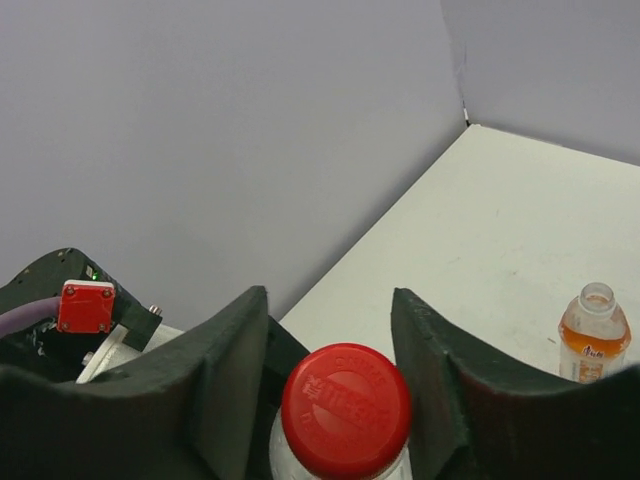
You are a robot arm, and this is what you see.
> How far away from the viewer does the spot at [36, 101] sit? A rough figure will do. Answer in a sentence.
The estimated depth of the spot at [36, 101] from the camera is 18 inches.
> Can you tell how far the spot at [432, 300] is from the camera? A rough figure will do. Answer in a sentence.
The camera sees the spot at [432, 300] at a depth of 28 inches.
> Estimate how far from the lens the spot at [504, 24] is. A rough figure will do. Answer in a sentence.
Relative to the camera, the spot at [504, 24] sits at a depth of 28 inches.
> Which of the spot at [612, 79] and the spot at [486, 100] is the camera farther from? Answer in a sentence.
Depth comparison of the spot at [612, 79] and the spot at [486, 100]: the farther is the spot at [486, 100].
